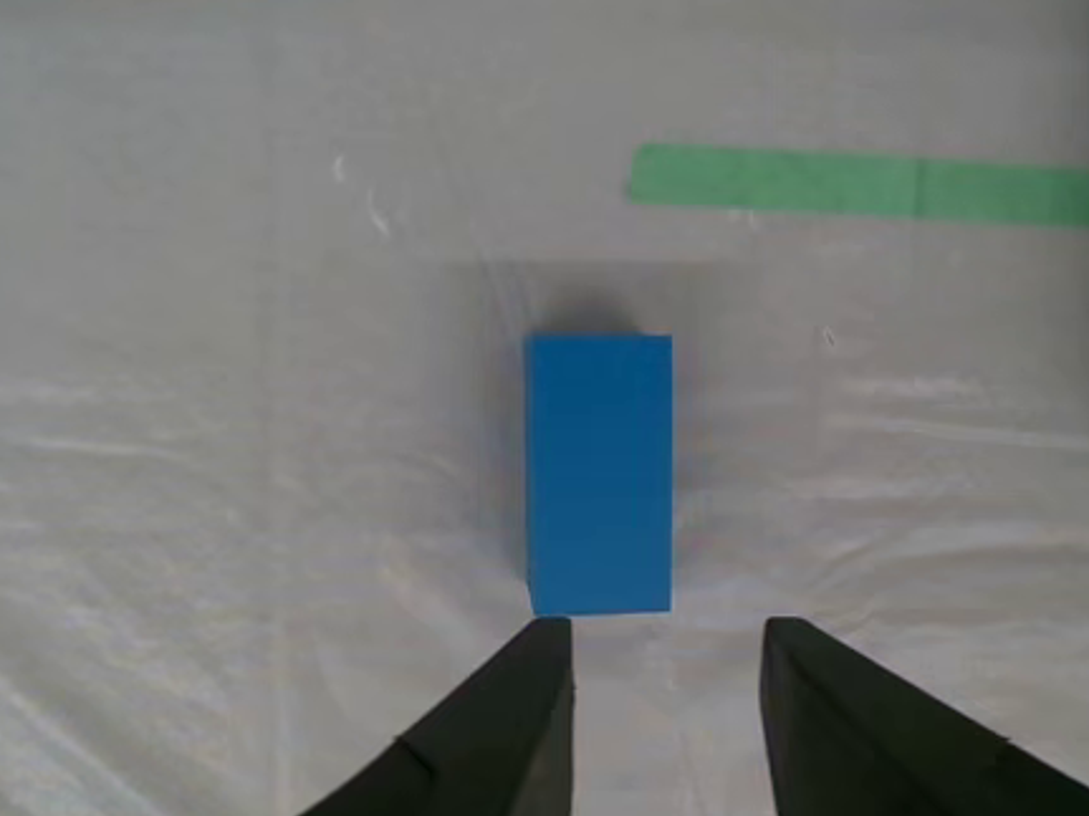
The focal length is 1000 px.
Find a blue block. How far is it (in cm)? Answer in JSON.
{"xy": [597, 387], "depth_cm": 27.5}
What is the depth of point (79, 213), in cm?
29.0
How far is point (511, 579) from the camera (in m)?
0.317
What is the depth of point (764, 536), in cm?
32.4
